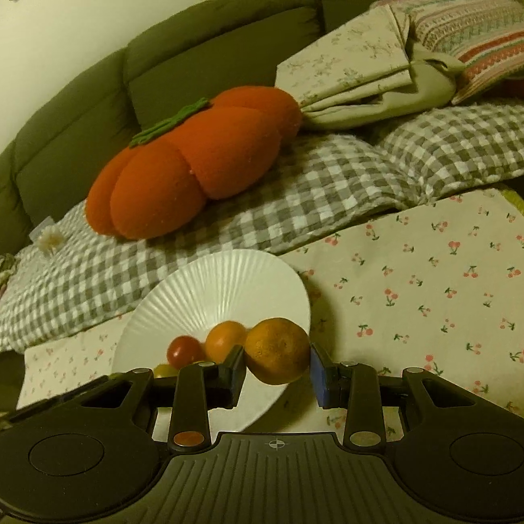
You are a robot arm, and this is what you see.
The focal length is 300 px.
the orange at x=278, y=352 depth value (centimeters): 12.4
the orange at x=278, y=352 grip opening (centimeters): 2.8
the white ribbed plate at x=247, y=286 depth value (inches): 11.8
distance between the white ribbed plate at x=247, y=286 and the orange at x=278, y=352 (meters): 0.180
